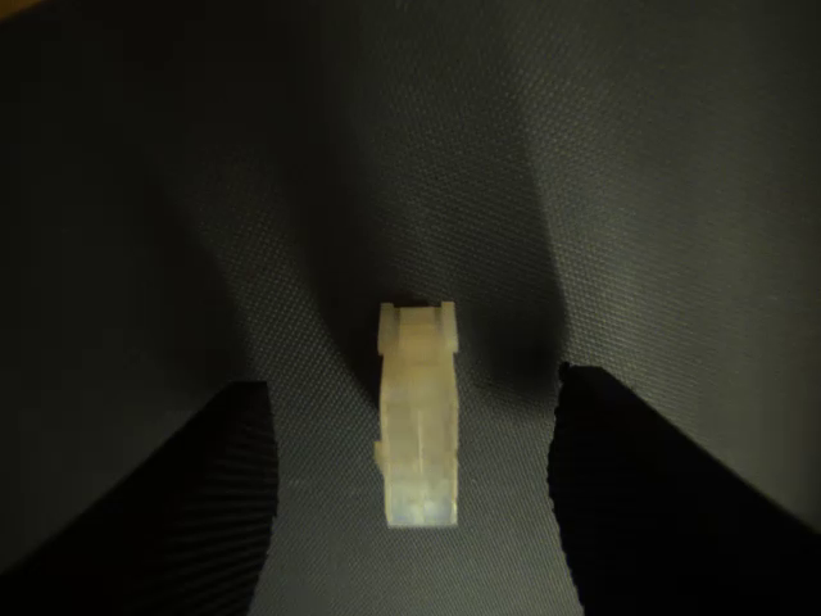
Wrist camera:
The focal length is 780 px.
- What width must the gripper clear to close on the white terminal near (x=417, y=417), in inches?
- About 0.5 in
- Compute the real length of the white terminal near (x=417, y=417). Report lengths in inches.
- About 1.4 in
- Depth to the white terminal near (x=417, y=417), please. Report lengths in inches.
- About 4.6 in
